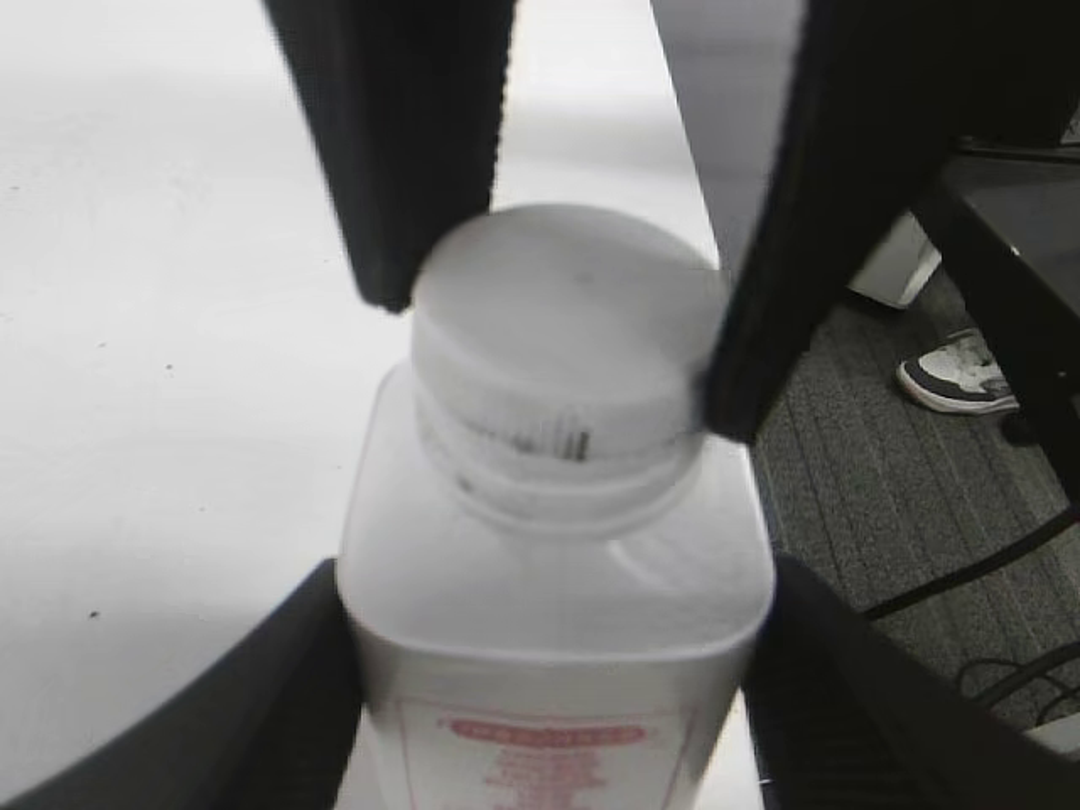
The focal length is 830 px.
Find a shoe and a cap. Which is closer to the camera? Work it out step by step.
Shoe: at (961, 375), depth ≈ 121.5 cm
Cap: at (567, 321), depth ≈ 9.5 cm
Comparison: 9.5 < 121.5
Closer to the camera: cap
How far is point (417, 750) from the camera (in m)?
0.116
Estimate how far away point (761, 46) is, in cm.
54.4
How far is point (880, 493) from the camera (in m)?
1.091
